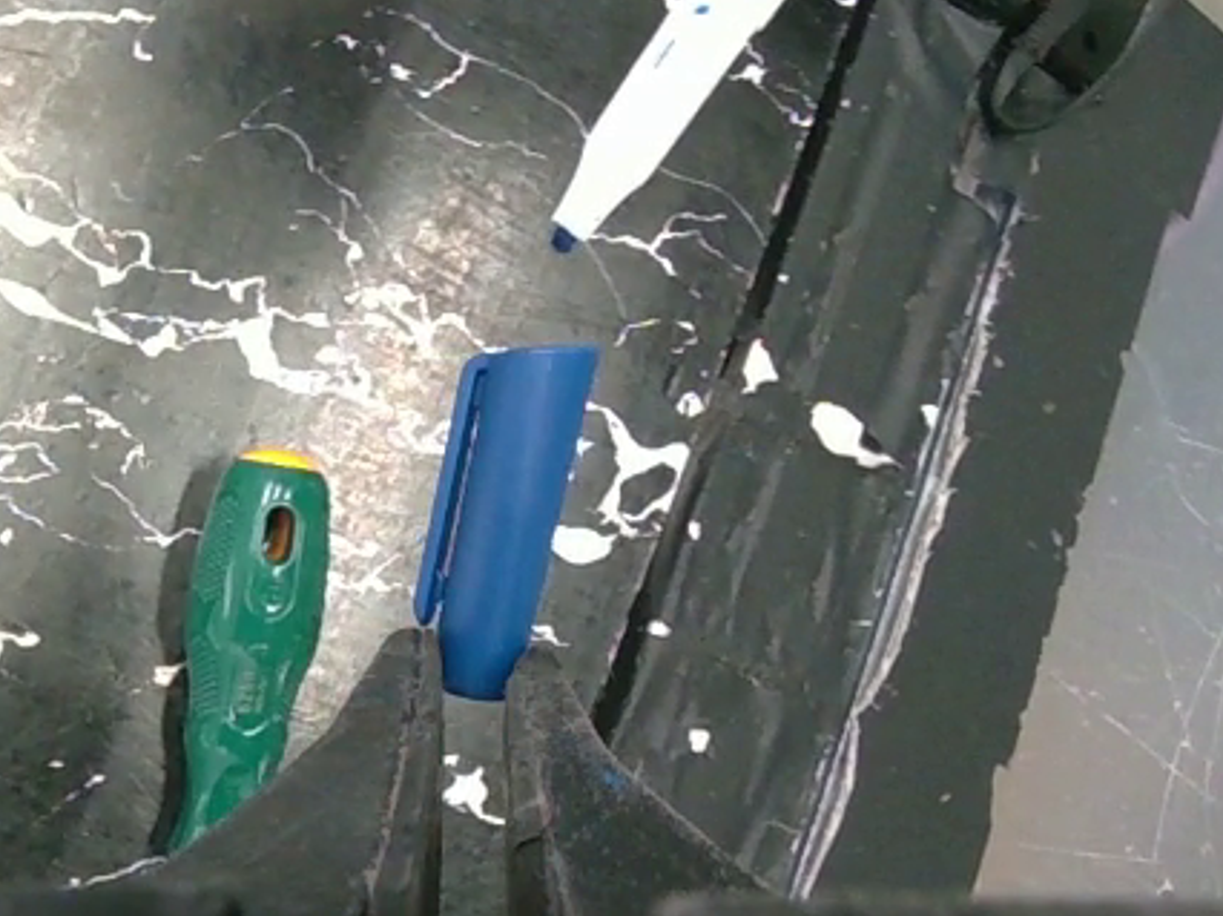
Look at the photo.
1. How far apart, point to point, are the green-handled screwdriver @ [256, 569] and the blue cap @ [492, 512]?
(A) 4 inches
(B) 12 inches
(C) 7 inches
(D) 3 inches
A
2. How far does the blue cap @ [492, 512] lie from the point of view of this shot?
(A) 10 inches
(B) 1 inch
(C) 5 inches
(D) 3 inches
C
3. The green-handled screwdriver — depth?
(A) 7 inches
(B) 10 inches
B
